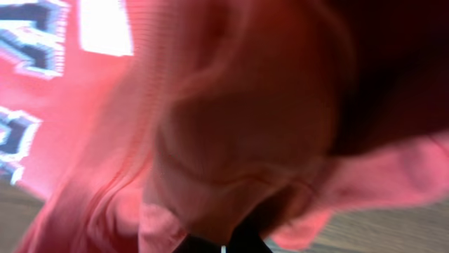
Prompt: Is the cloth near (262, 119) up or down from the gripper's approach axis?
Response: up

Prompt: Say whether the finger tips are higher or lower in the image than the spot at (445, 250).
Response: higher

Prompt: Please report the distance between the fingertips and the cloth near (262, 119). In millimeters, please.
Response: 44 millimeters

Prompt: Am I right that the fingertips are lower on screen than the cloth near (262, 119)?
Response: yes

